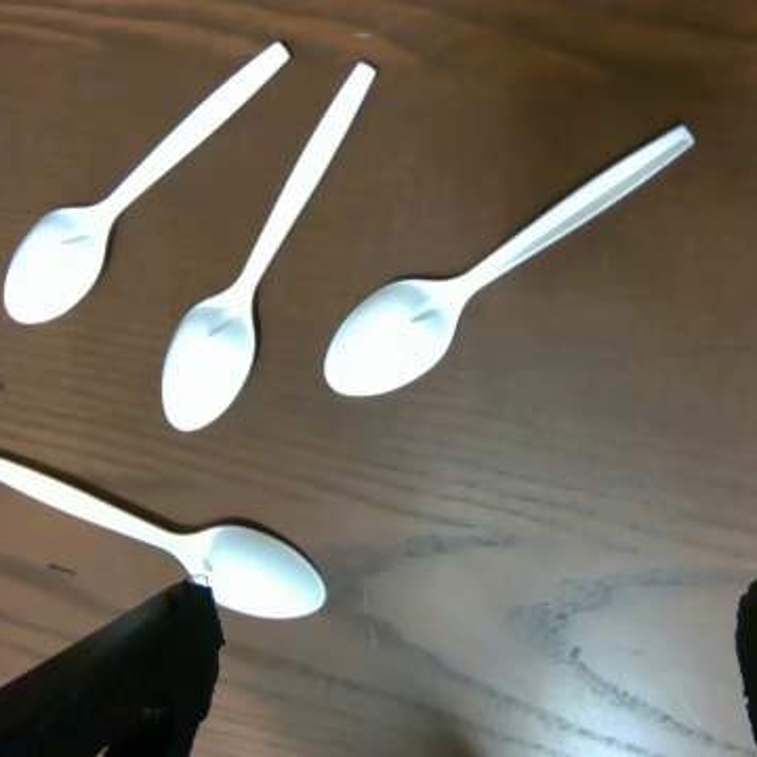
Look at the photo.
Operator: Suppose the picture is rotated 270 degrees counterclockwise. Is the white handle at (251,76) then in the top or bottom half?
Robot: top
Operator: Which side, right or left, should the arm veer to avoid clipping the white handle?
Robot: right
